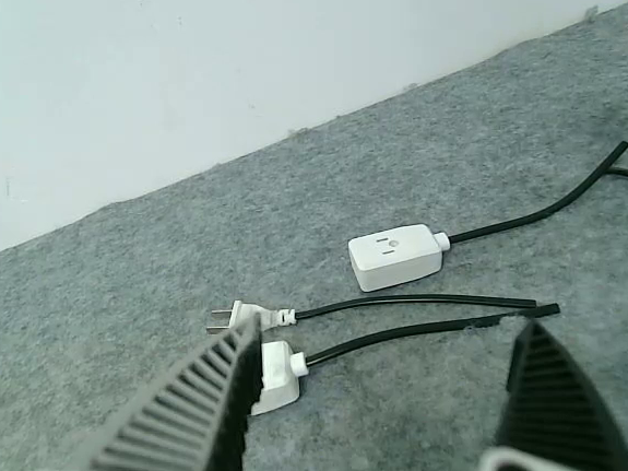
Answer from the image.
In this image, the surface at <368, 351> is behind the surface at <92, 450> by roughly 0.18 meters.
In this photo, of the surface at <386, 36> and the surface at <594, 380>, the one closer to the camera is the surface at <594, 380>.
The z-distance from the camera to the surface at <212, 30> is 0.41 meters.
The photo places the surface at <625, 35> at a depth of 0.44 meters.
The surface at <594, 380> and the surface at <625, 35> sit about 0.36 meters from each other.
The depth of the surface at <44, 222> is 0.45 meters.
